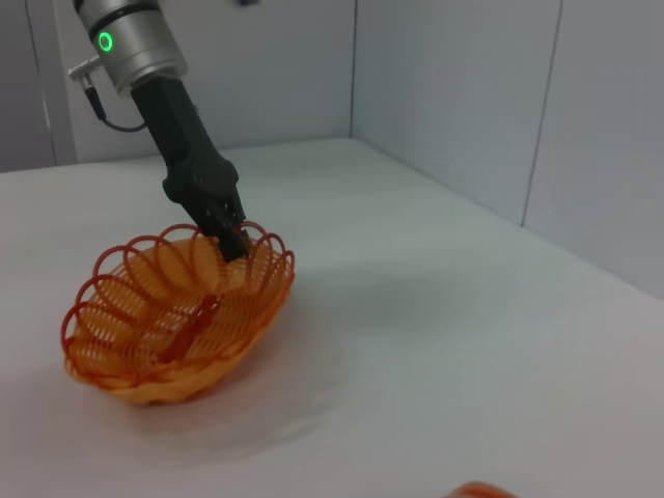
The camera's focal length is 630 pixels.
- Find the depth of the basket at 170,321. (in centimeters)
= 43
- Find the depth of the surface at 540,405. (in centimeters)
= 38
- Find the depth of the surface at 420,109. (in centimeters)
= 74
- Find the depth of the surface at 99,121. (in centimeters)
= 77
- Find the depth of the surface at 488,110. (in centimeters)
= 63
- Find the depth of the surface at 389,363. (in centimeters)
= 42
